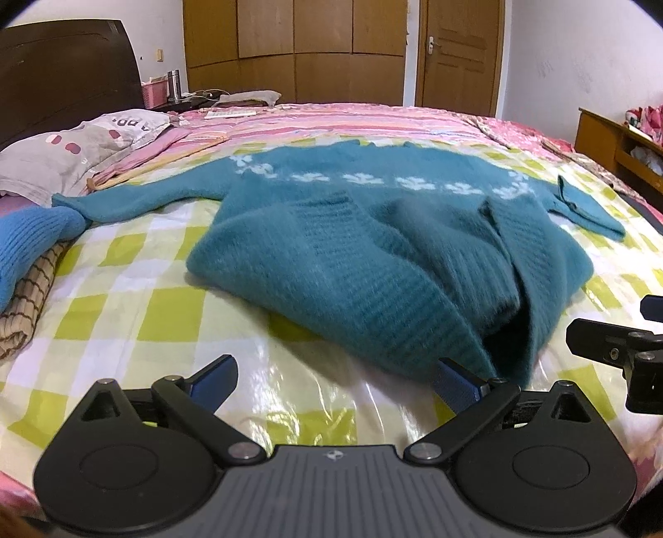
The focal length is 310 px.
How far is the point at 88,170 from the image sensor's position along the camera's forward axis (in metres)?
0.45

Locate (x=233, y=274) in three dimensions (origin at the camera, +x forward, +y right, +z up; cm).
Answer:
(22.9, -7.7, 1.0)

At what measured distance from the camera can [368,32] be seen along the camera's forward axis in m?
1.72

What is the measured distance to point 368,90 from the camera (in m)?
2.06

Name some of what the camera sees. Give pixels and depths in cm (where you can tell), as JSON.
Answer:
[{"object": "plastic-covered check sheet", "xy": [124, 314], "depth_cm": 22.9}, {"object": "blue knit garment", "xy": [29, 244]}, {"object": "wooden side cabinet", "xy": [622, 140]}, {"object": "pillow", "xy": [78, 149]}, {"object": "teal knitted sweater", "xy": [373, 257], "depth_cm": 21.4}, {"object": "brown check cloth", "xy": [25, 306]}]

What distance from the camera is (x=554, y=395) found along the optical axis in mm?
73

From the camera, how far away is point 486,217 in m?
0.21

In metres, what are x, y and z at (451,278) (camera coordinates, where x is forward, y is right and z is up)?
(0.169, 0.067, 0.005)

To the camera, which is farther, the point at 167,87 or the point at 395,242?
the point at 167,87

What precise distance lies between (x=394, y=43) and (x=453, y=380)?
2.57 m

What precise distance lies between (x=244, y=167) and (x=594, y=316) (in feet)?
1.69

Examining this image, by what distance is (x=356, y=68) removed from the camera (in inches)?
75.79

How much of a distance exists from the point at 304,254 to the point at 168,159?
2.136 feet

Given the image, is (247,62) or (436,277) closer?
(436,277)

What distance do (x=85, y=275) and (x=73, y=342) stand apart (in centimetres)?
11.1

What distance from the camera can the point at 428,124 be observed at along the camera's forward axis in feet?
2.88

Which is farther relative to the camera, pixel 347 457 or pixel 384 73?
pixel 384 73

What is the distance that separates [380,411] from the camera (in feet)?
0.60
